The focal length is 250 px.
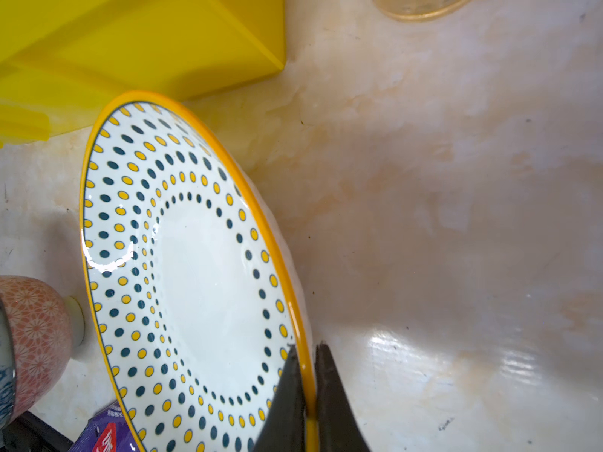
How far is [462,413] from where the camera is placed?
11.9 cm

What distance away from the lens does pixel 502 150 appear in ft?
0.339

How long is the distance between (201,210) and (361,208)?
9.2 centimetres

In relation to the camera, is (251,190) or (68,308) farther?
(68,308)

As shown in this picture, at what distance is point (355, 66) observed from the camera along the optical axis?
125 mm

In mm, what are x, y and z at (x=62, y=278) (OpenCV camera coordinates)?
(-249, 51, 275)

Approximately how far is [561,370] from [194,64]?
206mm

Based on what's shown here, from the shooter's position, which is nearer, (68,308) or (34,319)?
(34,319)

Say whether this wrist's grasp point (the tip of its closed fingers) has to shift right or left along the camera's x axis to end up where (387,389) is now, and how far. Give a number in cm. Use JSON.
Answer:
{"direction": "right", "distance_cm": 4.3}

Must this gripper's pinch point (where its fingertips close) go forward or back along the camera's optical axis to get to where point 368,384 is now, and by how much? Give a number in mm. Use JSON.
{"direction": "forward", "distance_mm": 42}

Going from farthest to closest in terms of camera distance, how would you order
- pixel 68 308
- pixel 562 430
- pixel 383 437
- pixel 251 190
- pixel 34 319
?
pixel 68 308 → pixel 34 319 → pixel 383 437 → pixel 562 430 → pixel 251 190

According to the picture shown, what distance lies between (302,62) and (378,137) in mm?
59

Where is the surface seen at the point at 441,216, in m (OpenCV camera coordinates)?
(0.065, -0.004, 0.116)

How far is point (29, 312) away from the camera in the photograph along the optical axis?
20.7cm

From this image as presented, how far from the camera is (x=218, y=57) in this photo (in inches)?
4.69

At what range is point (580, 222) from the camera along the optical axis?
0.095m

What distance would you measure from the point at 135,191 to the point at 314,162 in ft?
0.399

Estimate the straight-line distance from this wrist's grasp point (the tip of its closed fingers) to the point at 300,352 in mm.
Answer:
22

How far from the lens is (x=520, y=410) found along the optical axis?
0.359 ft

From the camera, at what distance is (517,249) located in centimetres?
10.4

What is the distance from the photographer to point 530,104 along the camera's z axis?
9.8cm

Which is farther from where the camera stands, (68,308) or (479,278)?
(68,308)

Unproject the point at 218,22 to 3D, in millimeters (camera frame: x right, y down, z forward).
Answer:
(-31, -72, 94)

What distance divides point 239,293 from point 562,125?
164 millimetres

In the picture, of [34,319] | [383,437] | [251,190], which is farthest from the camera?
[34,319]

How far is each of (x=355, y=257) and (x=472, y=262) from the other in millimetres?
53

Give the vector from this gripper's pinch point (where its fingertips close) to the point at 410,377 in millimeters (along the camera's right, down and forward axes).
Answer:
(53, 24, 32)
